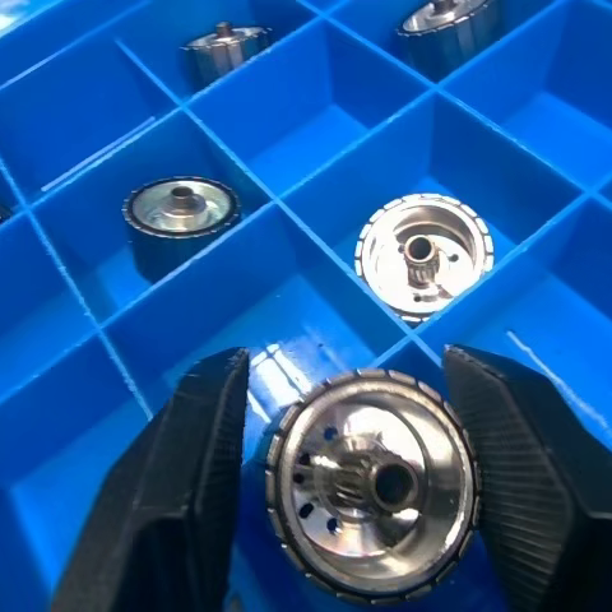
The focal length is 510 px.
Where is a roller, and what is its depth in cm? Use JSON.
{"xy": [375, 501], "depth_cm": 8.8}
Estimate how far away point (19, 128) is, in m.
0.169
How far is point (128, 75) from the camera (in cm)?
17.9
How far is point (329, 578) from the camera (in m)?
0.087
